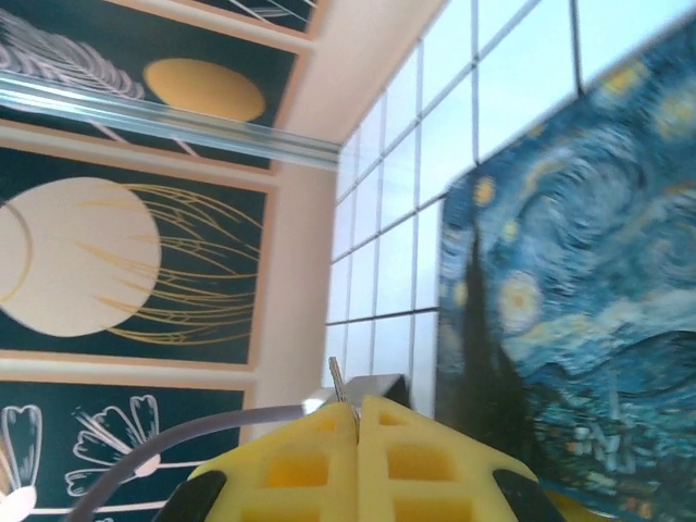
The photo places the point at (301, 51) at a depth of 0.561 m.
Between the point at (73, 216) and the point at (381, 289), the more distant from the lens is the point at (73, 216).
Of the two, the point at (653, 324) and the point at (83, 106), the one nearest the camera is the point at (653, 324).
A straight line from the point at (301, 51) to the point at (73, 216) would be 0.444 m long.
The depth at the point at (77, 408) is 0.639 m.
